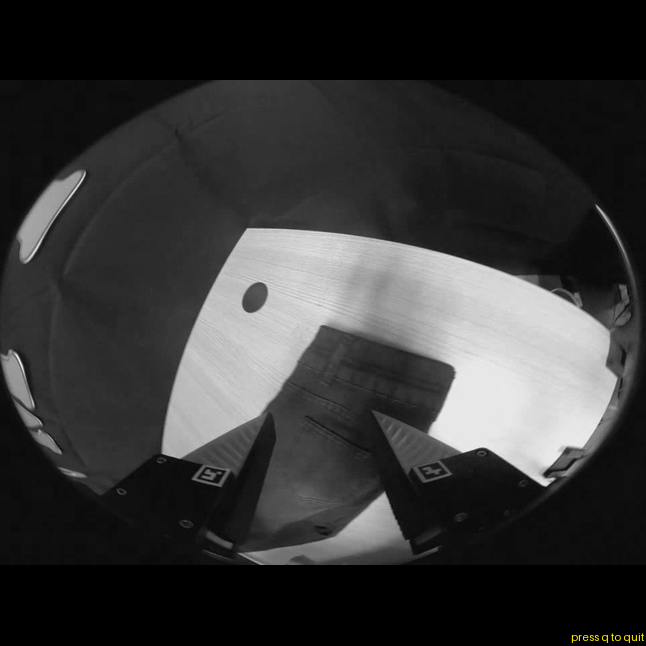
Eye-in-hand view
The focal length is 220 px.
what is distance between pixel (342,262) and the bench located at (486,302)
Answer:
6.5 inches
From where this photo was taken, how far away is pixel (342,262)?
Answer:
9.5 inches
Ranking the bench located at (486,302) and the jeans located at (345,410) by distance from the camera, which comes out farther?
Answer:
the jeans
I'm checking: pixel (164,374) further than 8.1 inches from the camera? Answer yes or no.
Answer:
yes
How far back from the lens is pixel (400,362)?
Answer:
7.3 inches
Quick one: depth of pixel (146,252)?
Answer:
8.8 inches
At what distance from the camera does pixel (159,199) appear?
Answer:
7.7 inches
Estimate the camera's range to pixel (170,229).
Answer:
9.4 inches
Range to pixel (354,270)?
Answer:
9.1 inches
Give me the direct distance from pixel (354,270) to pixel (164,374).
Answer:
15.7 inches
